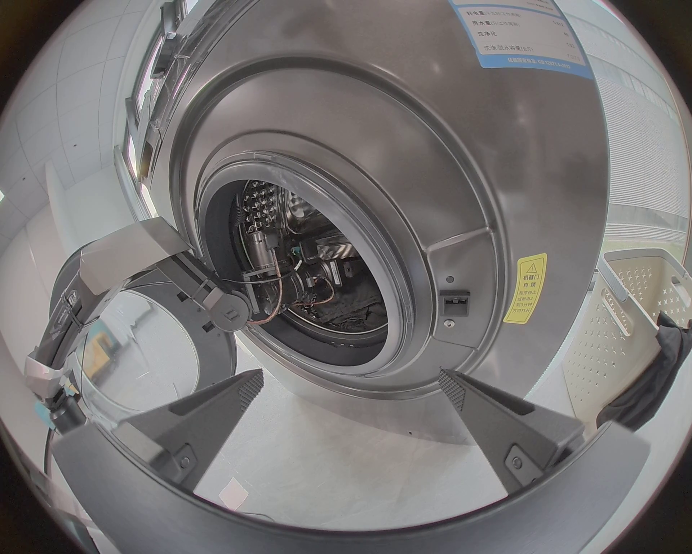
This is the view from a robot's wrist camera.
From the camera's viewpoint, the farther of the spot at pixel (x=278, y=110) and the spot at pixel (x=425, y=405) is the spot at pixel (x=425, y=405).
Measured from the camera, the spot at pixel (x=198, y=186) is one hundred seventy-nine millimetres away.
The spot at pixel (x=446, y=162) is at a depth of seventy-eight millimetres.
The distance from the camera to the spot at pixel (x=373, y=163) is ninety-eight millimetres.
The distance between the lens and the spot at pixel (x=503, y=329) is one hundred eleven millimetres.
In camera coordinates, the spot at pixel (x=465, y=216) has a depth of ninety millimetres.
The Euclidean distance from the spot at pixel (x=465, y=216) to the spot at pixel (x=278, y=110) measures one hundred thirty-six millimetres.
